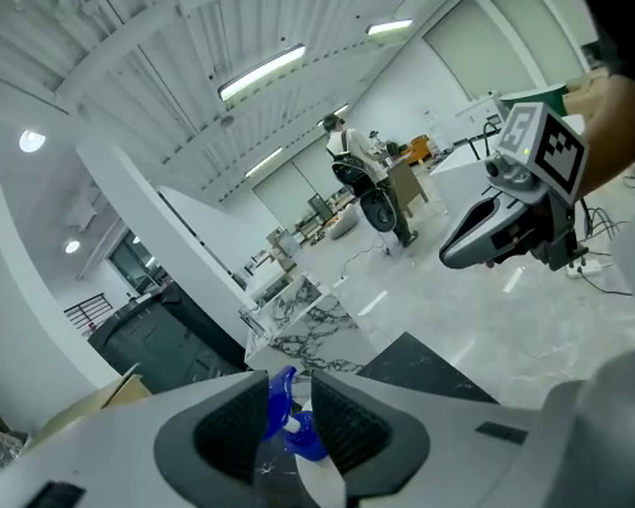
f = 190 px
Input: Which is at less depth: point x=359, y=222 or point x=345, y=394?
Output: point x=345, y=394
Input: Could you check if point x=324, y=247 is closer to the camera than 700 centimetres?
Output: yep
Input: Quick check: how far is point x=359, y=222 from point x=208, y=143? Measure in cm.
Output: 324 centimetres
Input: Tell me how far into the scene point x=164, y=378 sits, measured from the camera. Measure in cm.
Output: 56 centimetres
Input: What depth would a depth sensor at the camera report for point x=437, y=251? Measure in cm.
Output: 184 centimetres
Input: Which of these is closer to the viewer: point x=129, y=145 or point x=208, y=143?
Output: point x=129, y=145
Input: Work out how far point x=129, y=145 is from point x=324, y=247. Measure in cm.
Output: 384 centimetres
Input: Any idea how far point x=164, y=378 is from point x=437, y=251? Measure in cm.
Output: 230 centimetres
